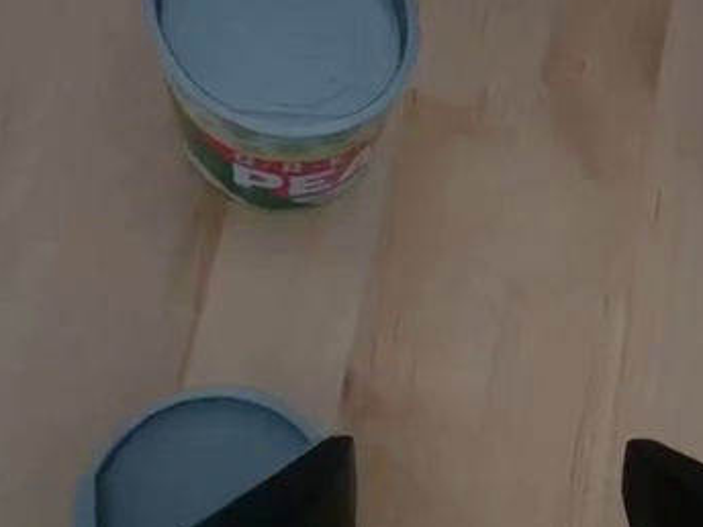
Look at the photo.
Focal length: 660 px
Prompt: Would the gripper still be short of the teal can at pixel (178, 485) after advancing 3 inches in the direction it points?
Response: No

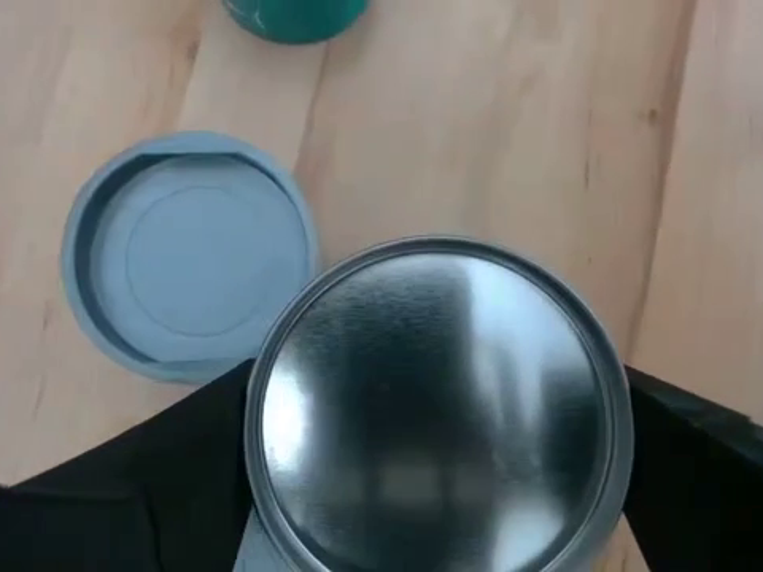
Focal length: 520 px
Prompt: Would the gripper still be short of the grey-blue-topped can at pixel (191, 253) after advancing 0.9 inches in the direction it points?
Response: Yes

